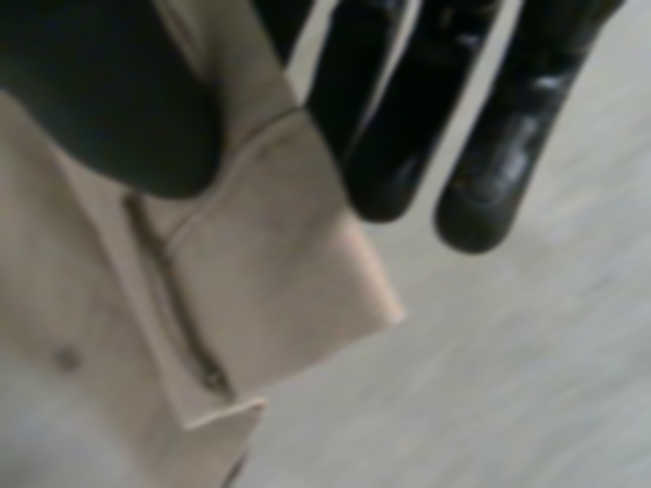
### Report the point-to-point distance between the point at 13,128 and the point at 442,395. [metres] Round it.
Approximately 0.47 meters.

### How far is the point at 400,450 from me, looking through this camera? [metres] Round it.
Approximately 0.52 meters.

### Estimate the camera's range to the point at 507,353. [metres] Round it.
Approximately 0.54 meters.

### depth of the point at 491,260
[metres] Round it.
Approximately 0.56 meters.

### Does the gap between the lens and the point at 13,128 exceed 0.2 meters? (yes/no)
Yes.

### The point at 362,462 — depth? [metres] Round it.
Approximately 0.51 meters.

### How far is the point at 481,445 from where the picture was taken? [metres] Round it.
Approximately 0.52 meters.

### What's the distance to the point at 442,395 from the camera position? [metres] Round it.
Approximately 0.53 meters.

